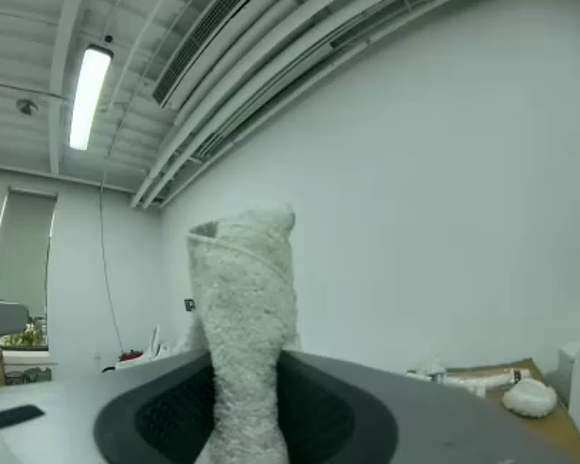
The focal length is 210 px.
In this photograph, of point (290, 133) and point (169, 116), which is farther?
point (169, 116)

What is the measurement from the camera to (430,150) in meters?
1.038

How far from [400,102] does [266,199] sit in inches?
44.90

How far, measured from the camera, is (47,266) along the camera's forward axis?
5.311ft

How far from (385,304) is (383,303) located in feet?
0.034

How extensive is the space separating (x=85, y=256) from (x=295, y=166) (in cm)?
287.9

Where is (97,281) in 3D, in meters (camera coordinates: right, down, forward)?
(-2.501, 0.670, 2.098)

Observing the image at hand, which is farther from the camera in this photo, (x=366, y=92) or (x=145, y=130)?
(x=145, y=130)

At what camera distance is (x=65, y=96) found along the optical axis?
3.689 ft

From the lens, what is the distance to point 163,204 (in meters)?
2.944

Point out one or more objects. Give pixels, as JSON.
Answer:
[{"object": "twisted roll", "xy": [245, 367]}]

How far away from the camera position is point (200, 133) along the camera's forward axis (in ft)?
5.858

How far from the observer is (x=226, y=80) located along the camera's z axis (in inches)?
52.33

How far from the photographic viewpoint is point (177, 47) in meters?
1.135

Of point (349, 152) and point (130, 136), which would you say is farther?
point (130, 136)

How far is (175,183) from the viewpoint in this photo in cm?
290.3

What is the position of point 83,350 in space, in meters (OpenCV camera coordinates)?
(-2.483, 1.506, 1.688)

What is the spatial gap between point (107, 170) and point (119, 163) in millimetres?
274
